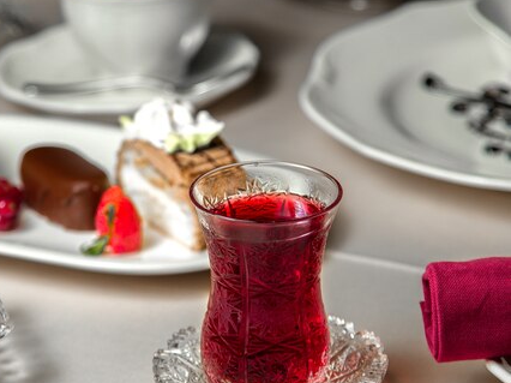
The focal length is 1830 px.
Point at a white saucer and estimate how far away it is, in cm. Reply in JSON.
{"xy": [74, 65], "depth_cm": 109.8}
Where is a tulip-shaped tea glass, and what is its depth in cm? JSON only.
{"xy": [264, 280], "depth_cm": 76.2}
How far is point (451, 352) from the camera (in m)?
0.774
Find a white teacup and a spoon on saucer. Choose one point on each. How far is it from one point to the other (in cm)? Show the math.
White teacup: pixel (140, 12), depth ≈ 104.0 cm
Spoon on saucer: pixel (133, 84), depth ≈ 104.8 cm
Gap across the image ≈ 4.1 cm
Depth gap = 104.8 − 104.0 = 0.8 cm
Total distance = √(gap across the image² + depth gap²) = √(4.1² + 0.8²) = 4.2 cm
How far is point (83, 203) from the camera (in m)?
0.900
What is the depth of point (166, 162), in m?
0.893
